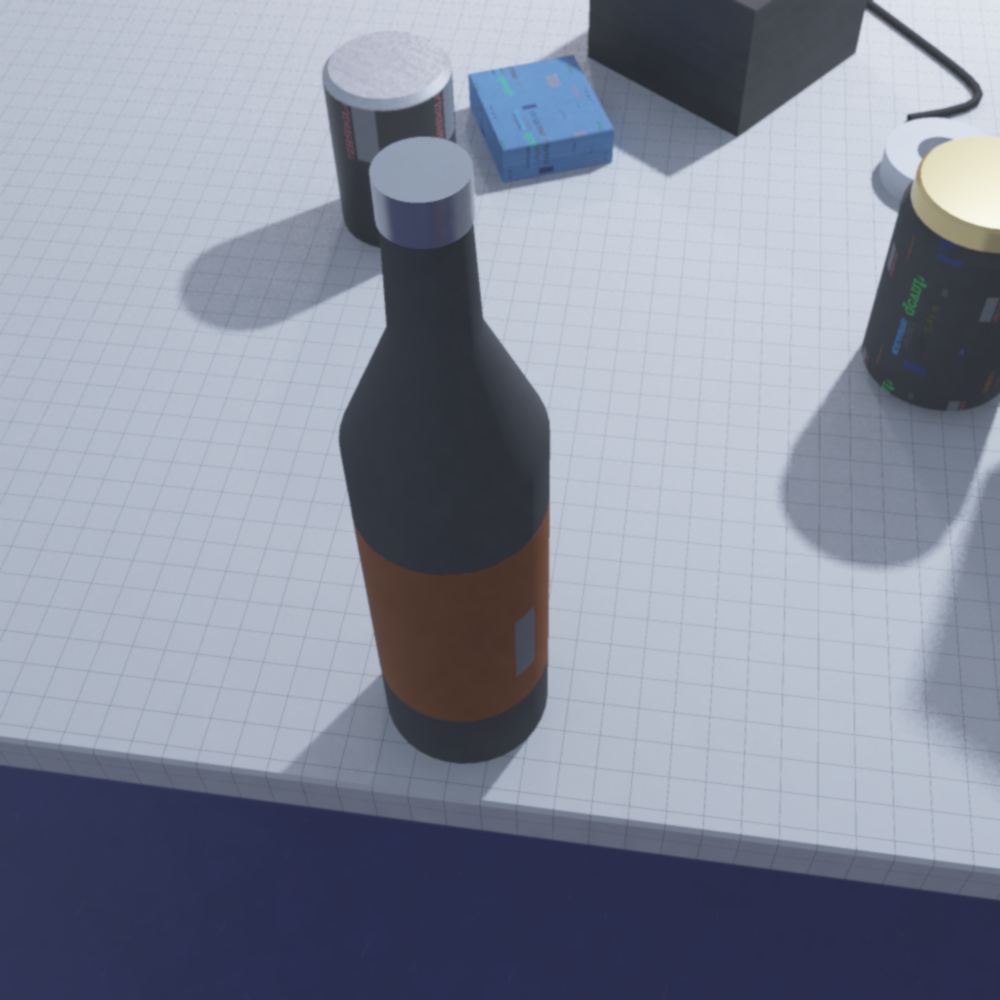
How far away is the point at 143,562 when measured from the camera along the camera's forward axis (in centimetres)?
66.3

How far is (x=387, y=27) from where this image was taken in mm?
955

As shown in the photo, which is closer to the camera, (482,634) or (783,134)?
(482,634)

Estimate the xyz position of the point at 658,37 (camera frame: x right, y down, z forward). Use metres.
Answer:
(0.105, -0.307, 0.863)

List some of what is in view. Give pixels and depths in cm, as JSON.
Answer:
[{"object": "box", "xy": [540, 118], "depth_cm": 84.0}]

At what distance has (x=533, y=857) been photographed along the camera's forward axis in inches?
57.65

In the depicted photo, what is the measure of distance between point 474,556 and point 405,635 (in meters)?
0.066

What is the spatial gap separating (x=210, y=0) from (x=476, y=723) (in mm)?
668

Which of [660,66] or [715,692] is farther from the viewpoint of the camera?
[660,66]

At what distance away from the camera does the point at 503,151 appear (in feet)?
2.694

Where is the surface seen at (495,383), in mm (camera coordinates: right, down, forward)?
(-1, -39, 430)

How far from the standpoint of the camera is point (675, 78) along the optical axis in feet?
2.867

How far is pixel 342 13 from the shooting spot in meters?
0.968

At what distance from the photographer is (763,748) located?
1.938 ft

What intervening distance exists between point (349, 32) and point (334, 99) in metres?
0.254

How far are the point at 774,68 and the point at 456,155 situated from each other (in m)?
0.538

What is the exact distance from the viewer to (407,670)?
536mm

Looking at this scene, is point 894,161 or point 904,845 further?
point 894,161
